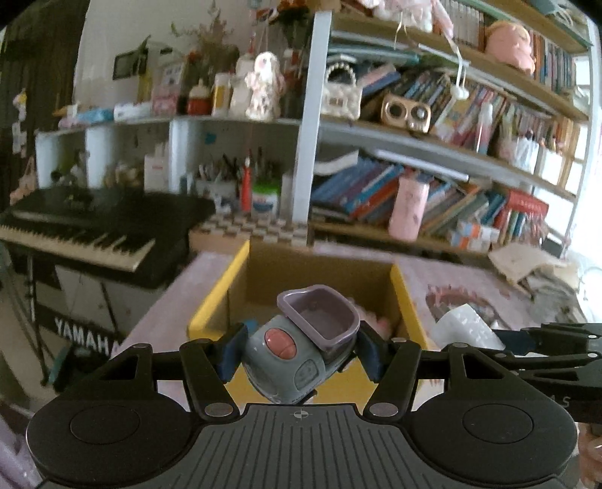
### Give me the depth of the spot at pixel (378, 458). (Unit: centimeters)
around 4.4 cm

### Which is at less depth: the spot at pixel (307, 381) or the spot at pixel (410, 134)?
the spot at pixel (307, 381)

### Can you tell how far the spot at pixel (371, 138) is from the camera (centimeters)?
around 81.1 cm

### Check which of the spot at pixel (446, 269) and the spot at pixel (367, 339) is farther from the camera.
the spot at pixel (446, 269)

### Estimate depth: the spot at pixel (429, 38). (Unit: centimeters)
around 47.9 cm

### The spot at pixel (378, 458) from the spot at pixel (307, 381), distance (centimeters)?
around 6.5 cm

